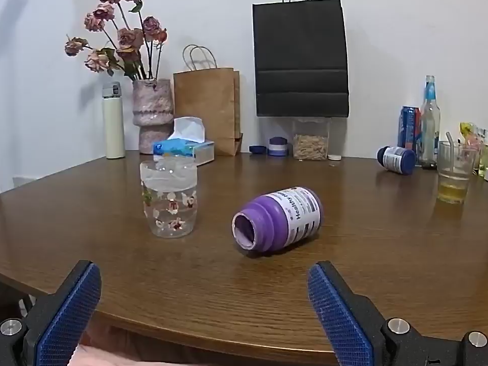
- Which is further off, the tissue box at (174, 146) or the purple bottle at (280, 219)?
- the tissue box
